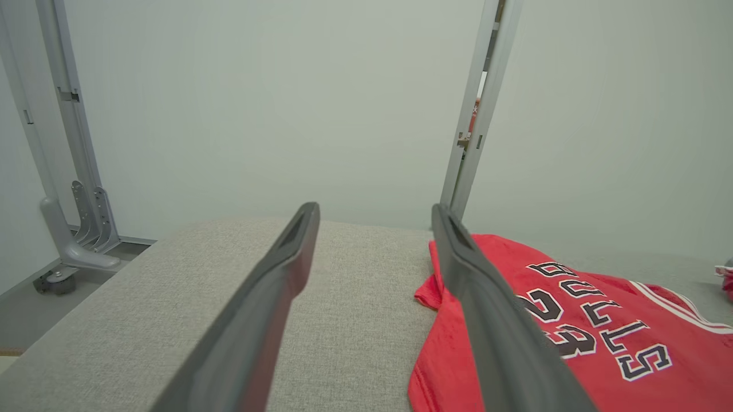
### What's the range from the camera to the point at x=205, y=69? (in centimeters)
~65.4 centimeters.

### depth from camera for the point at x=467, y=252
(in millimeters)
~82 millimeters.

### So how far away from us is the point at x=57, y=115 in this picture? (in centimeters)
~67.4 centimeters.

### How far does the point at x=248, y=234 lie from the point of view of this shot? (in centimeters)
~42.1 centimeters.

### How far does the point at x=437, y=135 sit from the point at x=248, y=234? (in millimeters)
~502 millimeters.

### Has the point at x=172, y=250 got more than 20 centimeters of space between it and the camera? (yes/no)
Yes.

